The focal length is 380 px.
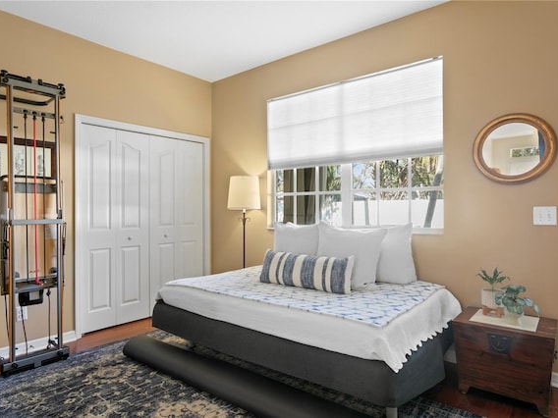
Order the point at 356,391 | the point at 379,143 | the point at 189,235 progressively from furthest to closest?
the point at 189,235 → the point at 379,143 → the point at 356,391

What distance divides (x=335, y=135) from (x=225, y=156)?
1532 mm

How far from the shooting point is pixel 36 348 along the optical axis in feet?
10.5

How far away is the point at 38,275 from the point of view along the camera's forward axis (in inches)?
121

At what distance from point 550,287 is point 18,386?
353 centimetres

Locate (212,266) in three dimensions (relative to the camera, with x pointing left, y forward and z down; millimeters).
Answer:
(821, 4676, 712)

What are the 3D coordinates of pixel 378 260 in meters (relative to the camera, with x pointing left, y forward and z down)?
(-0.76, 2.88, 0.39)

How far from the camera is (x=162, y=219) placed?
165 inches

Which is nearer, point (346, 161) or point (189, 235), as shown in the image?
point (346, 161)

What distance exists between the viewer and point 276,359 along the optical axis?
2203mm

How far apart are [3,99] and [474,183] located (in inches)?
146

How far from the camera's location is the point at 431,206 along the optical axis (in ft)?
10.00

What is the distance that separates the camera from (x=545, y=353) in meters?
2.06

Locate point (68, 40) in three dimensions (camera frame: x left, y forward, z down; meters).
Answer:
(1.92, 3.43, -1.53)

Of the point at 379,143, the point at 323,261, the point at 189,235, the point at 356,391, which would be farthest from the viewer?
the point at 189,235

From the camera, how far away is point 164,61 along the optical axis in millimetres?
4055

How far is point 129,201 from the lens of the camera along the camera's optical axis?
12.8 feet

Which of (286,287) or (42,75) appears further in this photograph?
(42,75)

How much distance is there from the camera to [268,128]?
13.5ft

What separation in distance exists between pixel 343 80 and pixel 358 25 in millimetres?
473

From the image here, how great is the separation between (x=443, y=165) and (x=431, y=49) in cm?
92

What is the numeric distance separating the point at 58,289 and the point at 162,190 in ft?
5.11

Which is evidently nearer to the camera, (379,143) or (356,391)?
(356,391)
